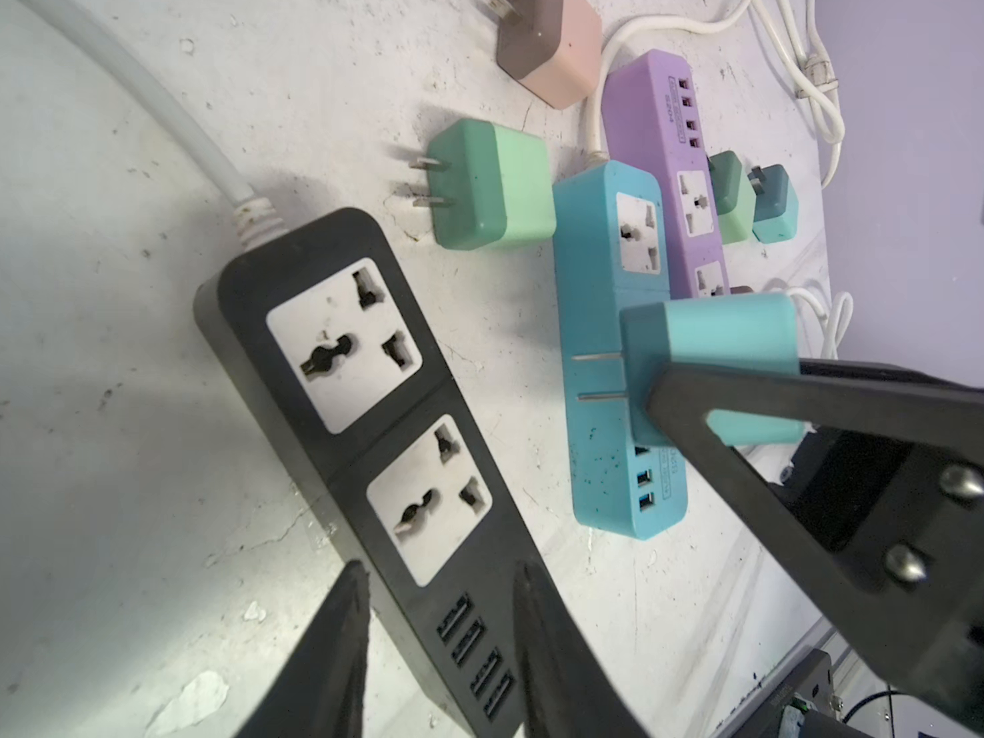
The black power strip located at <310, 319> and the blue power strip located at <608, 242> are fourteen centimetres apart.
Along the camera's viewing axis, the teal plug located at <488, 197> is sixteen centimetres out.
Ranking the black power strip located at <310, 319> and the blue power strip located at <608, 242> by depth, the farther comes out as the blue power strip.
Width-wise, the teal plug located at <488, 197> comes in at five centimetres.
